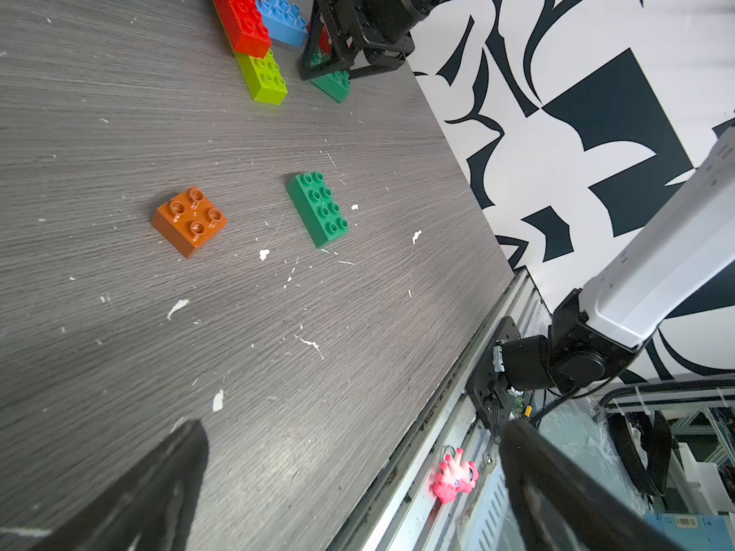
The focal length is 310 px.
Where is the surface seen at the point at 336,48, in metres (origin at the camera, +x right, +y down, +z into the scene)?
(-0.033, -0.220, 0.309)

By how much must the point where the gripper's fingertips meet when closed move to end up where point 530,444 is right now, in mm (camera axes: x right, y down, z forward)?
(47, -7, -14)

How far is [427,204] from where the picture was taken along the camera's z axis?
1.601 ft

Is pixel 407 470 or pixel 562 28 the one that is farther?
pixel 562 28

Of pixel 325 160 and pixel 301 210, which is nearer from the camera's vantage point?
pixel 301 210

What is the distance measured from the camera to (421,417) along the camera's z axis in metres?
0.318

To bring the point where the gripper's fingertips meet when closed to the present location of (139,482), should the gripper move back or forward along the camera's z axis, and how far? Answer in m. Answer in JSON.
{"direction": "back", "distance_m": 0.024}

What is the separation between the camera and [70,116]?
177 mm

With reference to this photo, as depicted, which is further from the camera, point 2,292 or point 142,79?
point 142,79

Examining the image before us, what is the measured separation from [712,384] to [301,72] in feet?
2.713

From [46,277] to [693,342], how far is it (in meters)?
0.883

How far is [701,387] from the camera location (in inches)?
23.36

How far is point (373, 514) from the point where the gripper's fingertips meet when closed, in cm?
19.6

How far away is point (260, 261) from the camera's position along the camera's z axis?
242 mm

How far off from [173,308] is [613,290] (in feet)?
1.286

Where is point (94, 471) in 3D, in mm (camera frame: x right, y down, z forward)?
(-130, 87, 141)

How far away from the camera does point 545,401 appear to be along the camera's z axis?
1.711ft

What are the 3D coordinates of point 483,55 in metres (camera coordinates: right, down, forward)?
(0.234, -0.422, 0.630)

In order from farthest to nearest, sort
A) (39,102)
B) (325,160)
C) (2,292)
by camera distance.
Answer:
(325,160) → (39,102) → (2,292)

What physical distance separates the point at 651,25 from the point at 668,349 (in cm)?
52.7

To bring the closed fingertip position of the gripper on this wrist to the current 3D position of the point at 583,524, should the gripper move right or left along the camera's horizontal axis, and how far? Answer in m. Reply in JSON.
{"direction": "right", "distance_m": 0.048}

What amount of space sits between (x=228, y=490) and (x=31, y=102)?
0.242 meters

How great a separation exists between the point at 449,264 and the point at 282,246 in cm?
28.9

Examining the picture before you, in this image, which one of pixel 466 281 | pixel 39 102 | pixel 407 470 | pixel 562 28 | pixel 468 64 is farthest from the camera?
pixel 468 64

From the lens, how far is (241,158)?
26.1cm

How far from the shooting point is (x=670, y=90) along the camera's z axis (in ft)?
1.688

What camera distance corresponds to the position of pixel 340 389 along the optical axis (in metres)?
0.259
